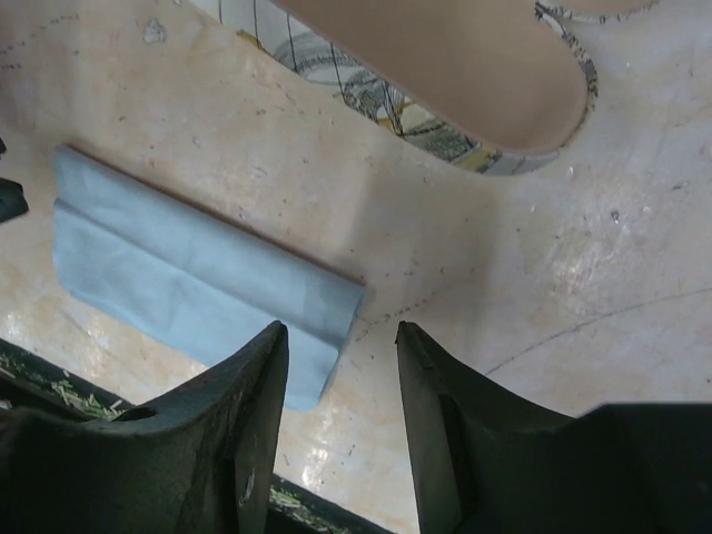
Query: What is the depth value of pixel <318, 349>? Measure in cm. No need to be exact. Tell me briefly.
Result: Estimated at 17 centimeters.
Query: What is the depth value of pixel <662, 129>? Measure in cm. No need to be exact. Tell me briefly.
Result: Estimated at 12 centimeters.
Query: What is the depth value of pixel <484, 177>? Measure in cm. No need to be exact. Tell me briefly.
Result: Estimated at 14 centimeters.
